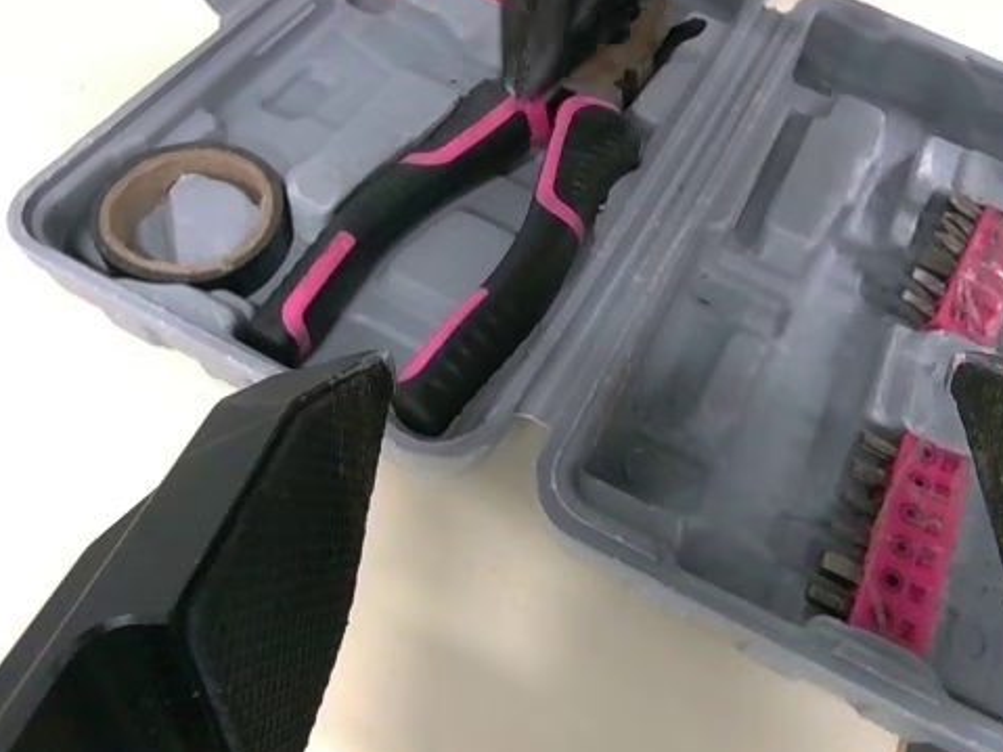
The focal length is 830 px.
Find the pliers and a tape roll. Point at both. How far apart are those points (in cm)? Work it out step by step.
Pliers: pixel (493, 128), depth ≈ 21.4 cm
Tape roll: pixel (143, 185), depth ≈ 19.7 cm
Offset in the image plane ≈ 8.4 cm
Depth offset = 21.4 − 19.7 = 1.7 cm
Straight-line distance = √(offset in the image plane² + depth offset²) = √(8.4² + 1.7²) = 8.6 cm
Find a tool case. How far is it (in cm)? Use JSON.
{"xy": [715, 355], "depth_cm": 20.0}
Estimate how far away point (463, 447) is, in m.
0.17
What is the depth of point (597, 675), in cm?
16.4
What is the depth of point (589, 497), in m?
0.16
